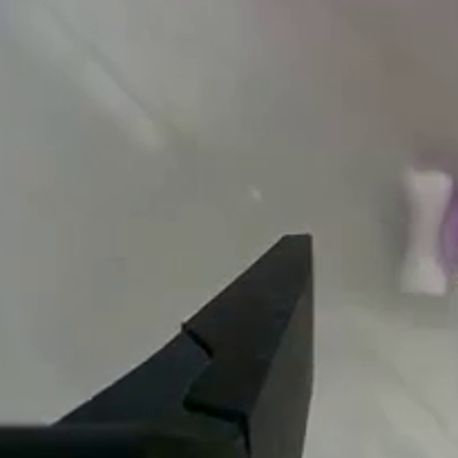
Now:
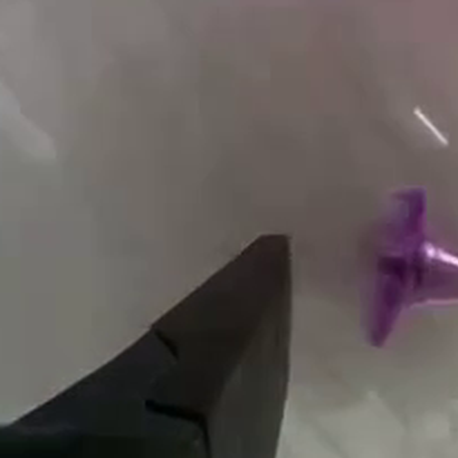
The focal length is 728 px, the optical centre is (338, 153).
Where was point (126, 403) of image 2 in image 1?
on the gripper
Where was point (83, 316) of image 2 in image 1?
[210, 43]
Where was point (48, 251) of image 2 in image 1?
out of view
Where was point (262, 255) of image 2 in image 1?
on the gripper
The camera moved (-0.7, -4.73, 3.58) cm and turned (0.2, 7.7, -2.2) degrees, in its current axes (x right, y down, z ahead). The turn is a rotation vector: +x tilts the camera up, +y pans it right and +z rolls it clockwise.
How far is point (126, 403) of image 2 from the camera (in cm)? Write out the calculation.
Same point in image 1: it moves with the camera, so can't triangulate
Depth by eye ≈ 6.0 cm
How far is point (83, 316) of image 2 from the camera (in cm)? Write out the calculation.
Same point in image 1: (210, 43)
Lens distortion: small
With the camera's turn undone = (210, 43) rotated by (-0.2, -7.7, 2.2) degrees = (111, 35)
Parallax in y = 35 − 316 = -281 px
Pixels from centre = 35 − 153 = -118 px
Depth = (focal length × move down − pixels from centre × move ahead) ÷ parallax = (728 × (-4.73) − (-118) × 3.58) ÷ (-281) = (-3443.44 − (-422.44)) ÷ (-281) = -3021 ÷ (-281) = 10.8 cm
